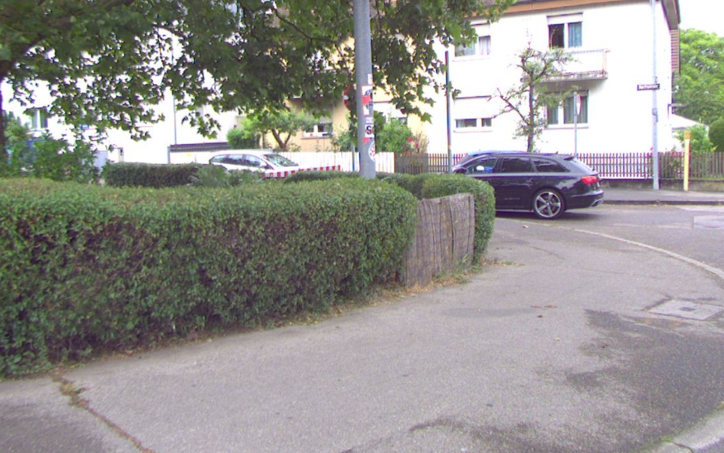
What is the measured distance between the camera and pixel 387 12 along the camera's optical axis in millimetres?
9251

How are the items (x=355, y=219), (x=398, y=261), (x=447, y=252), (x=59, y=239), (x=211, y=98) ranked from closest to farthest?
(x=59, y=239)
(x=355, y=219)
(x=398, y=261)
(x=447, y=252)
(x=211, y=98)

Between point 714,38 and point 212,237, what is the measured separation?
78330 millimetres

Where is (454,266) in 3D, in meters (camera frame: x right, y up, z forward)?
(0.99, -0.41, 7.55)

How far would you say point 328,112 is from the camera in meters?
11.3

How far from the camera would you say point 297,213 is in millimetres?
5115

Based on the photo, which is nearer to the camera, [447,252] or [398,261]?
[398,261]

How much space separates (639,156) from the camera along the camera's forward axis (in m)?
25.8

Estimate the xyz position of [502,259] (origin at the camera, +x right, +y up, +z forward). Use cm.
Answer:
(176, -39, 882)

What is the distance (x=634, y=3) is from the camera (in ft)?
82.2

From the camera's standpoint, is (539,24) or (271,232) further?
(539,24)

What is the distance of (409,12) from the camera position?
887 cm

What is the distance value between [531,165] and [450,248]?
8.90 meters

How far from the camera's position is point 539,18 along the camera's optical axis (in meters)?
26.5

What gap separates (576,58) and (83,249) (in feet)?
78.5

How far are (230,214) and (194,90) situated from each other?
293 inches

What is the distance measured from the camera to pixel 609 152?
2611 cm

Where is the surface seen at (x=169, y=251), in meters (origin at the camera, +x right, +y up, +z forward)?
(-1.31, -0.16, 4.57)

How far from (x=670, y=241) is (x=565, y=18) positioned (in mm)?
16544

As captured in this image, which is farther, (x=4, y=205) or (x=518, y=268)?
(x=518, y=268)

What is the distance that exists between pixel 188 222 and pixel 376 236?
1.98 m

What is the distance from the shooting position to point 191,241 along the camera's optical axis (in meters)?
4.53

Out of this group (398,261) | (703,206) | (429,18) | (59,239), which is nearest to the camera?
(59,239)
